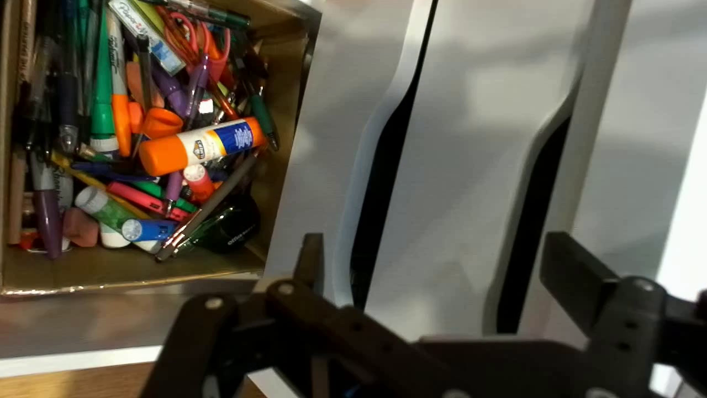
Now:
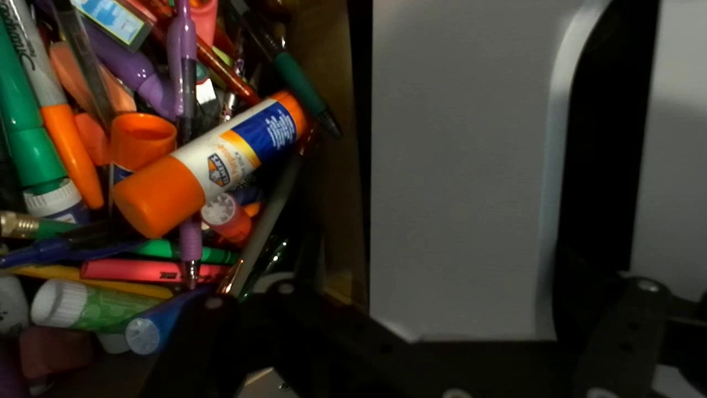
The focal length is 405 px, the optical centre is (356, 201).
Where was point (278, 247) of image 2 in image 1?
[226, 210]
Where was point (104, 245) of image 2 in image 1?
[125, 174]
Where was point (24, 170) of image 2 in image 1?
[94, 124]
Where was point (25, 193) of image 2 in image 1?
[91, 137]
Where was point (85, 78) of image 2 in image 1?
[142, 84]
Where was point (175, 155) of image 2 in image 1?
[178, 135]
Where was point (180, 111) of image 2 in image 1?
[188, 113]
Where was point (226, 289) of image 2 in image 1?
[184, 226]
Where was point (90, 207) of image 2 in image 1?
[122, 154]
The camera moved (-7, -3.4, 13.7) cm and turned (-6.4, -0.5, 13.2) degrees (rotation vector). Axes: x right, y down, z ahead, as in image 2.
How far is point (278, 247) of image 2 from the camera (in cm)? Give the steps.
Same point in image 1: (226, 210)
Lens distortion: small
Corrected for the turn = (226, 210) rotated by (6.4, 0.5, -13.2) degrees = (230, 194)
Parallax in y = 194 − 247 = -53 px
Pixels from centre = 194 − 201 = -7 px
Depth = (focal length × move down − pixels from centre × move ahead) ÷ parallax = (405 × (-3.4) − (-7) × 13.7) ÷ (-53) = (-1377 − (-95.9)) ÷ (-53) = -1281.1 ÷ (-53) = 24.2 cm
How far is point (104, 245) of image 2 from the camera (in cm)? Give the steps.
Same point in image 1: (125, 174)
Lens distortion: small
Corrected for the turn = (125, 174) rotated by (6.4, 0.5, -13.2) degrees = (123, 182)
Parallax in y = 182 − 245 = -63 px
Pixels from centre = 182 − 201 = -19 px
Depth = (focal length × move down − pixels from centre × move ahead) ÷ parallax = (405 × (-3.4) − (-19) × 13.7) ÷ (-63) = (-1377 − (-260.3)) ÷ (-63) = -1116.7 ÷ (-63) = 17.7 cm
